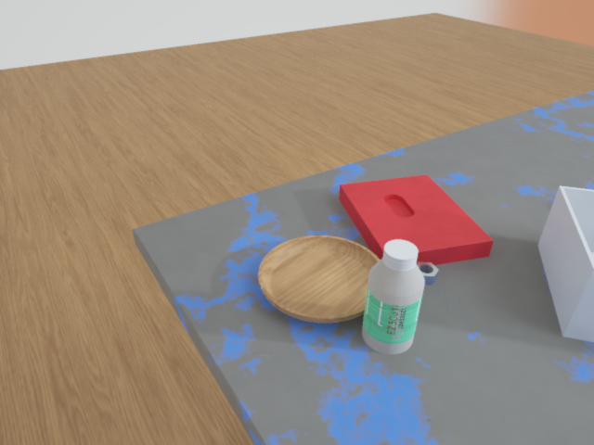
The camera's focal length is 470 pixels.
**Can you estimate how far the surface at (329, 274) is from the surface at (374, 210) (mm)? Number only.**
130

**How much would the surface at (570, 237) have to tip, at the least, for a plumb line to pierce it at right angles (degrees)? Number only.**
90

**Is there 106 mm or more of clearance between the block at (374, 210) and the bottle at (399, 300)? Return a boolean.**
false

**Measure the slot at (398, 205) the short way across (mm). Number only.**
29

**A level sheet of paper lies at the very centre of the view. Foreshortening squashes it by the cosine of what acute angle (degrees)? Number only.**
56

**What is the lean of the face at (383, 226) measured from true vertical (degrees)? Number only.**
90

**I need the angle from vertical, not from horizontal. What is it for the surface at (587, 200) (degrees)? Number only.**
0

